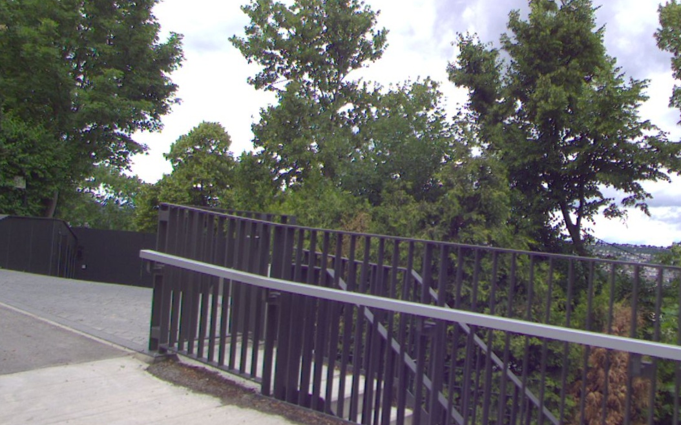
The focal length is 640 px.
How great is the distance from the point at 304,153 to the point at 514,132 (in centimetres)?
813

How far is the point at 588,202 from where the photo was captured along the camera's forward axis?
65.6 ft

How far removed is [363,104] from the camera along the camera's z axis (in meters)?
31.2

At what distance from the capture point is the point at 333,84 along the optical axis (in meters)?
28.6

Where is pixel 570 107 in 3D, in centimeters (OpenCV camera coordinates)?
(746, -326, 2000)

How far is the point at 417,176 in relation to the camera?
19.3 meters

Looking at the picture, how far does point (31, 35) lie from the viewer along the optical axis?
17.1 metres

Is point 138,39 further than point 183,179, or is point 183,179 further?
point 183,179

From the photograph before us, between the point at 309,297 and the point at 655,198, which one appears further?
the point at 655,198

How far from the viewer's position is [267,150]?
25.1m

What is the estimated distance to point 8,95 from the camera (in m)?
18.6

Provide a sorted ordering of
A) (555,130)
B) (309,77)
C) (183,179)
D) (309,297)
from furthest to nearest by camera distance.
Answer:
(183,179), (309,77), (555,130), (309,297)

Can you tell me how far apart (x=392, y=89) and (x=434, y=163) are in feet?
37.1

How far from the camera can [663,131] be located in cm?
1893

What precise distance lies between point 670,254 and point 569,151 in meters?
4.48

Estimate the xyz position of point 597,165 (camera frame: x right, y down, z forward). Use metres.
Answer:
(8.14, -1.45, 19.45)

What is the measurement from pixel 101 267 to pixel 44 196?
98.7 inches

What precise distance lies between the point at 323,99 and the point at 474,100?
25.1 ft

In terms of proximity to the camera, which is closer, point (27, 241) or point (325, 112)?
point (27, 241)

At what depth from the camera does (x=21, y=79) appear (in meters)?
21.8

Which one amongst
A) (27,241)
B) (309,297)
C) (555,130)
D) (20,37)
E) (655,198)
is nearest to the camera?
(309,297)

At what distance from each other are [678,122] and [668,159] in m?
3.13

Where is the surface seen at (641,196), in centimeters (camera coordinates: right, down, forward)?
(895, -45, 1810)
